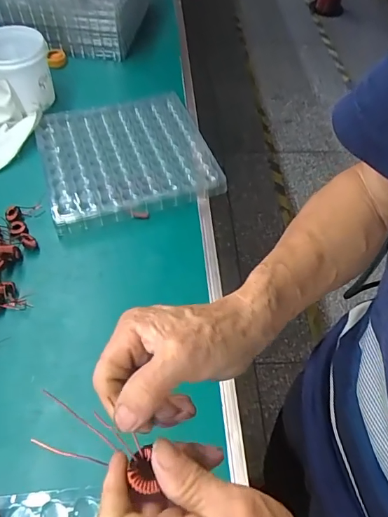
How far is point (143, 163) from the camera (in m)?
0.73
